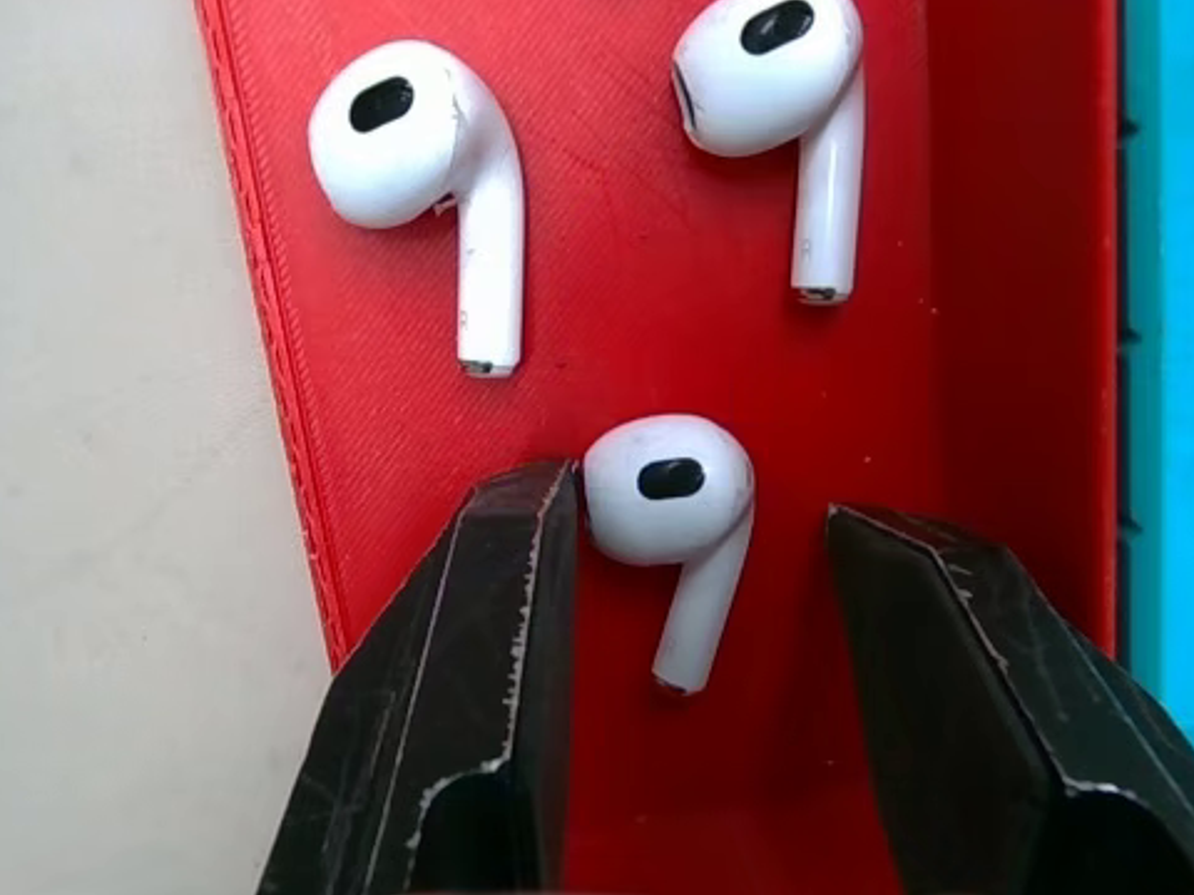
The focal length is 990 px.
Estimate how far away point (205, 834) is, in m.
0.103
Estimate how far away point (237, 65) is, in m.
0.092
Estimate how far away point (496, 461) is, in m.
0.101
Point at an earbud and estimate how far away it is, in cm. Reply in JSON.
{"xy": [409, 133], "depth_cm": 8.4}
